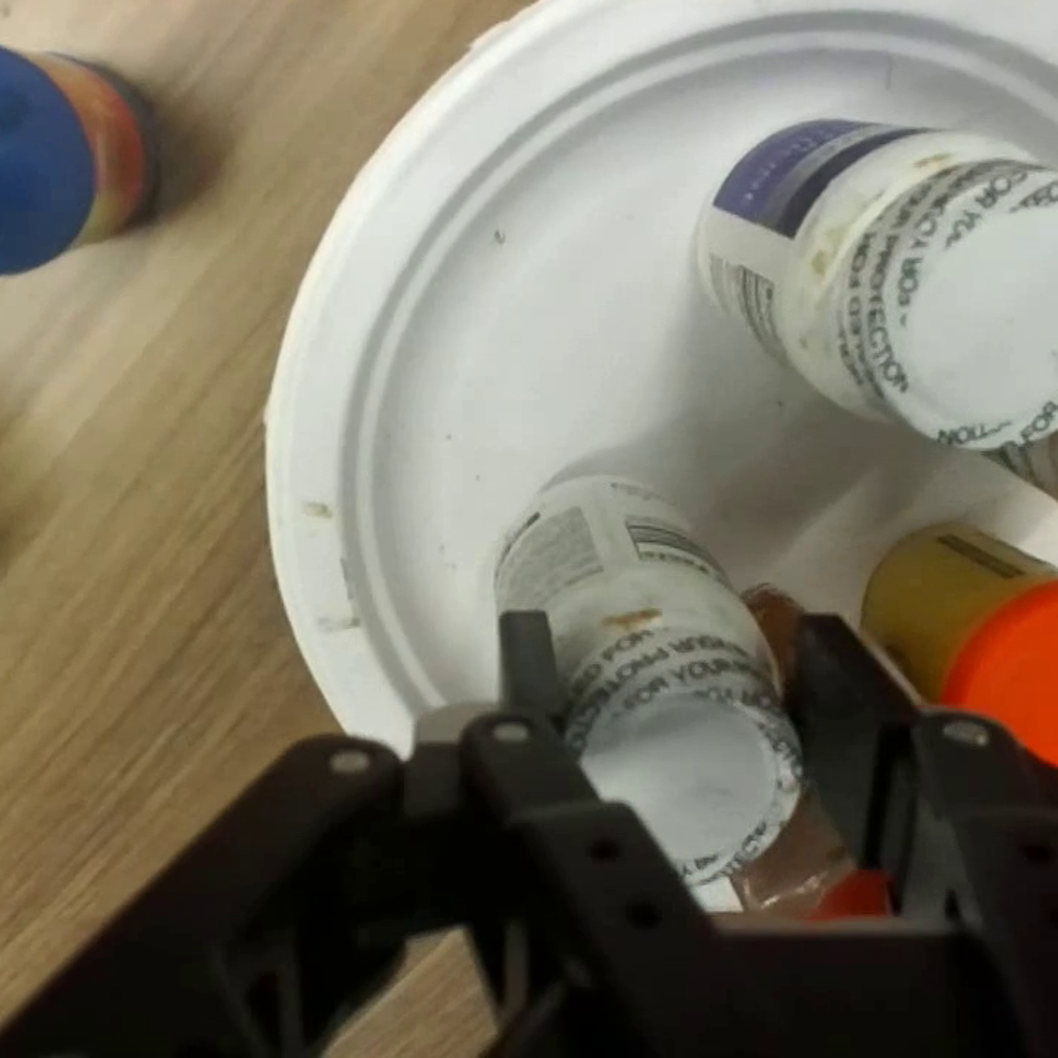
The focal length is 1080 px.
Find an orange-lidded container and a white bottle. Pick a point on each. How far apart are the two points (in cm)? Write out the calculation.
Orange-lidded container: pixel (1045, 648), depth ≈ 20.3 cm
White bottle: pixel (927, 266), depth ≈ 14.6 cm
Gap in the image plane ≈ 7.4 cm
Depth gap = 20.3 - 14.6 = 5.7 cm
Total distance = √(gap in the image plane² + depth gap²) = √(7.4² + 5.7²) = 9.3 cm
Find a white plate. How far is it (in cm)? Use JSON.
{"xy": [510, 350], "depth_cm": 23.0}
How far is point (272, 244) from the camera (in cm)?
22.0
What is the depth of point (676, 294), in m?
0.229
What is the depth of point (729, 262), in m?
0.202
